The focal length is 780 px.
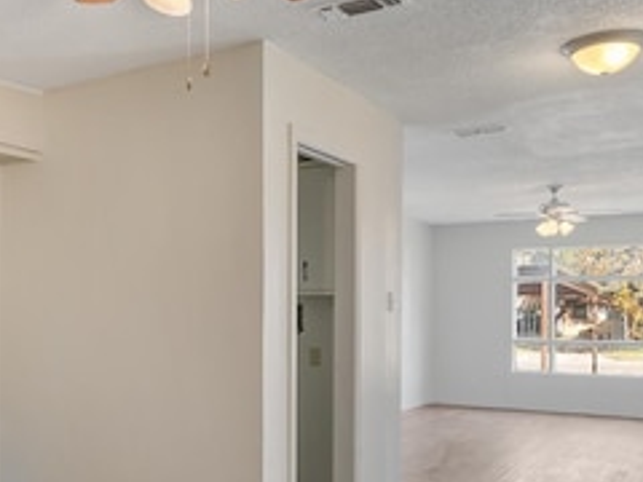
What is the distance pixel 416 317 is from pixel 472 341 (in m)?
0.90

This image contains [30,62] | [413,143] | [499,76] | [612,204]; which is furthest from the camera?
[612,204]

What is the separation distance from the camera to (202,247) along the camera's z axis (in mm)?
3921

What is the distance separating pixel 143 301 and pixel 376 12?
5.89ft

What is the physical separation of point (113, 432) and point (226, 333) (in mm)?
917

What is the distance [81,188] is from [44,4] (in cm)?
132

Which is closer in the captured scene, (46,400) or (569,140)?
(46,400)

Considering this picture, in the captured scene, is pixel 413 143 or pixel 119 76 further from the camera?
pixel 413 143

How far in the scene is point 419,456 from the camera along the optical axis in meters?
7.60

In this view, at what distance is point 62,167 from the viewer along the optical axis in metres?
4.39

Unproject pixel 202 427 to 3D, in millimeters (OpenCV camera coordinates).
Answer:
(-608, 937, 3836)

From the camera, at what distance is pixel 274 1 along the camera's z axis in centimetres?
337

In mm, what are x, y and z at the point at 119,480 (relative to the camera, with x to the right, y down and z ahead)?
(-1098, 1302, 4031)

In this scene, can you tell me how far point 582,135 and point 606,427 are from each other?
4.87 meters

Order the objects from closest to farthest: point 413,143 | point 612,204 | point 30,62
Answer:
point 30,62 → point 413,143 → point 612,204

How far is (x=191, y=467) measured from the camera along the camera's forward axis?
12.6 ft

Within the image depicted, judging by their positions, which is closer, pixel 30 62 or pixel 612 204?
pixel 30 62

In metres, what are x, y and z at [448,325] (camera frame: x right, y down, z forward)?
(1.72, 1.26, 11.94)

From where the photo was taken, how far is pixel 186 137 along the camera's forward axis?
401 centimetres

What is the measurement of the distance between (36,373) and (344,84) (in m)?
2.45

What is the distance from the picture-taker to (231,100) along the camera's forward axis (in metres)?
3.90

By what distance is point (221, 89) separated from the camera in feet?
12.9

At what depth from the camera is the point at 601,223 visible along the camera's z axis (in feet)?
37.2
